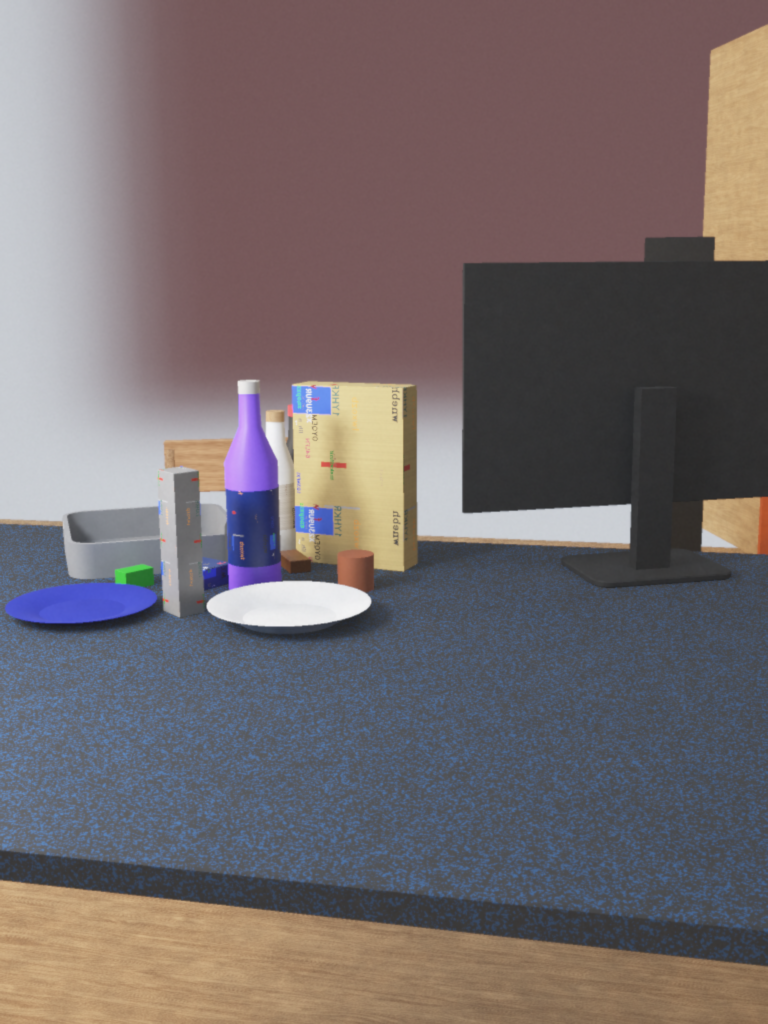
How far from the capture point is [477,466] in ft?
5.644

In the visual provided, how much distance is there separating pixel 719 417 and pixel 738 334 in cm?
12.5

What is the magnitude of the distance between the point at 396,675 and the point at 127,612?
41.9cm

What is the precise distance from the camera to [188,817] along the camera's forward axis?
1.007 metres

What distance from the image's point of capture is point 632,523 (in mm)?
1782

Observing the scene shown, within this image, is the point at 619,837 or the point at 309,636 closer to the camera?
the point at 619,837

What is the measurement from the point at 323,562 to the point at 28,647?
21.21 inches

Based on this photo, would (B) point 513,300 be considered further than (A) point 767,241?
No

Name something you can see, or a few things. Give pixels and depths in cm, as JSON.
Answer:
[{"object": "block", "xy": [295, 561], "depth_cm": 181.3}, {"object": "plate", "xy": [289, 606], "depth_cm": 162.4}]

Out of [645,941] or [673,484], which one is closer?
[645,941]

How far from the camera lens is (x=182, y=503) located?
5.135ft

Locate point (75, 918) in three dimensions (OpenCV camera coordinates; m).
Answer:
(-0.683, 0.900, 2.636)

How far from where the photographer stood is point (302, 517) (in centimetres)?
187.6

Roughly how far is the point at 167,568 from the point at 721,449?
0.843m

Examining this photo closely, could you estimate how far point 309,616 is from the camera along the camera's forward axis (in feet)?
5.171

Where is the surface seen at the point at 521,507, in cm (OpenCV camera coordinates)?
(20.2, -0.7, 174.7)

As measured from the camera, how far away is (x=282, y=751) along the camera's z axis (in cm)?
114.4

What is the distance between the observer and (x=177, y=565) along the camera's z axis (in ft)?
5.166
